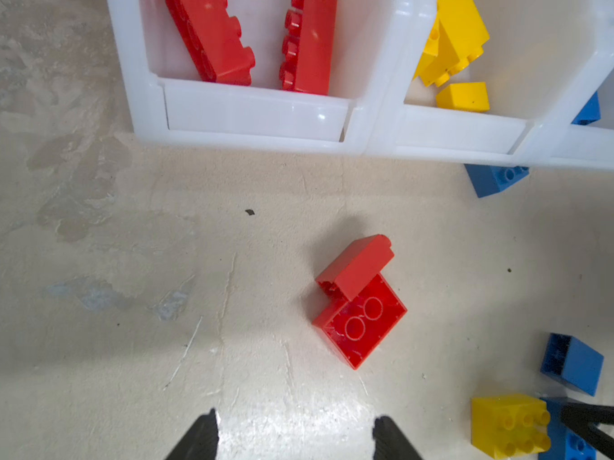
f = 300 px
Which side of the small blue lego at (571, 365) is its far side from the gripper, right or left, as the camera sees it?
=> right
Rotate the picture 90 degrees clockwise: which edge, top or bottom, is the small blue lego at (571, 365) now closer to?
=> bottom
